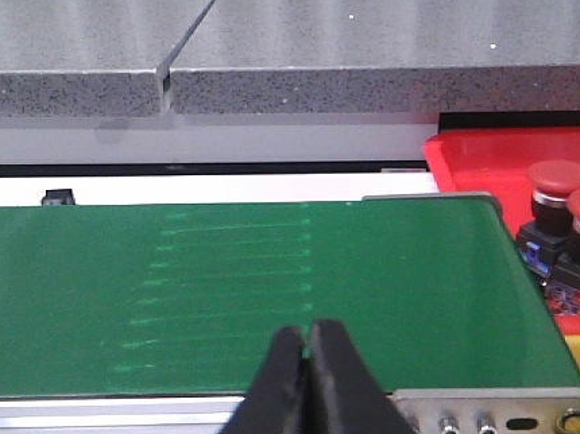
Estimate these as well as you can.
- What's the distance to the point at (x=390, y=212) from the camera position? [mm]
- about 368 millimetres
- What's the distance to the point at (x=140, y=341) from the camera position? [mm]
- about 284 millimetres
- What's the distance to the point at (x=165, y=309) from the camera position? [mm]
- about 302 millimetres
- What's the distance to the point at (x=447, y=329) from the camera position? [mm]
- about 282 millimetres
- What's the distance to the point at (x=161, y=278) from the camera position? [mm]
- about 322 millimetres
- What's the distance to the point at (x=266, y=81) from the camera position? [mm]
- about 515 millimetres
